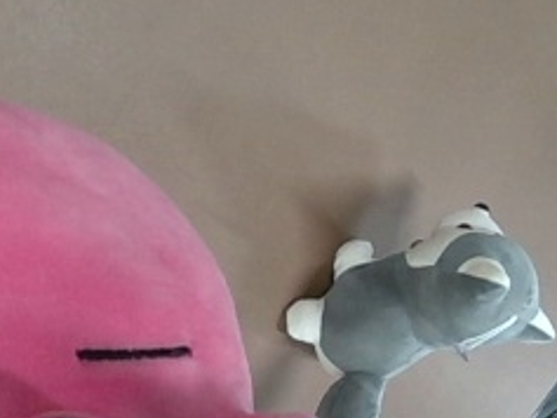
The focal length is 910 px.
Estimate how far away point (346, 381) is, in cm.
78.8
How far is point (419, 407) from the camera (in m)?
0.985
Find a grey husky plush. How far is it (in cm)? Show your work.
Location: (459, 292)
Opposite edges: (330, 368), (519, 244)
Apparent size = sqrt((519 - 330)**2 + (368 - 244)**2) = 226 px
True size ~ 18.8 cm
Distance = focal length * true size / apparent size = 910 * 18.8 / 226 = 75.7 cm
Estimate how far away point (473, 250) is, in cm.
73.0
